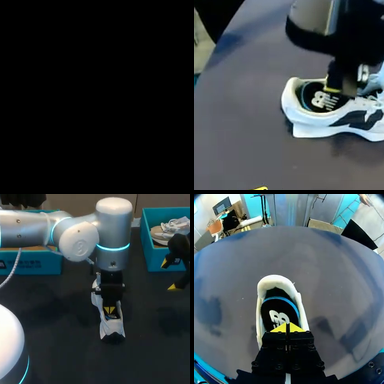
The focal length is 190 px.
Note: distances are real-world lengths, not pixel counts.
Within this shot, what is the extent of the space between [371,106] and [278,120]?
0.197 metres

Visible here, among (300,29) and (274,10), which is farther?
(274,10)

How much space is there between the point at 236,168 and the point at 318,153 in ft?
0.565

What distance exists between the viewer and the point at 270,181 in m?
0.341

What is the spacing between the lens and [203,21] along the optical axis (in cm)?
98.6

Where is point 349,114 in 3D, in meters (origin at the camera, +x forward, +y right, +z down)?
(0.300, 0.099, 0.032)

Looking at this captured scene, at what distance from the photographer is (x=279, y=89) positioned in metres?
0.444

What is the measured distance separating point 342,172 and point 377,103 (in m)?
0.144

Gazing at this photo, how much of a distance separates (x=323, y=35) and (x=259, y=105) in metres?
0.287

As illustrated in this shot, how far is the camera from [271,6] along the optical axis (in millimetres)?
641

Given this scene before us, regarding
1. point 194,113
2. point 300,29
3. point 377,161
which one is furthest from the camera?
point 194,113

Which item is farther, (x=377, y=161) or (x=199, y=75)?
(x=199, y=75)

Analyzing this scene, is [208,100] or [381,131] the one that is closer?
[381,131]

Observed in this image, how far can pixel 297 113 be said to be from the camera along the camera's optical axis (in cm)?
31.7

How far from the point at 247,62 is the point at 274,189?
32.9 cm

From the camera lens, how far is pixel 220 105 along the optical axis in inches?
17.76

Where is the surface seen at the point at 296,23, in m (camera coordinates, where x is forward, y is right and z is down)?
(0.178, 0.004, -0.070)

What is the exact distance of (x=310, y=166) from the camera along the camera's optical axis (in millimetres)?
341

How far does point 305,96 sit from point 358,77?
132mm

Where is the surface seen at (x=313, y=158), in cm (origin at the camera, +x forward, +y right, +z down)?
(34.8, 4.4, 12.1)

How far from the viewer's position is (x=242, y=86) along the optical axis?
0.468 metres

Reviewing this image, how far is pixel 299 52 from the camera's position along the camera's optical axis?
0.495 metres

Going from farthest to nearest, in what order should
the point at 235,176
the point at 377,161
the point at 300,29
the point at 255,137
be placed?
the point at 255,137, the point at 235,176, the point at 377,161, the point at 300,29
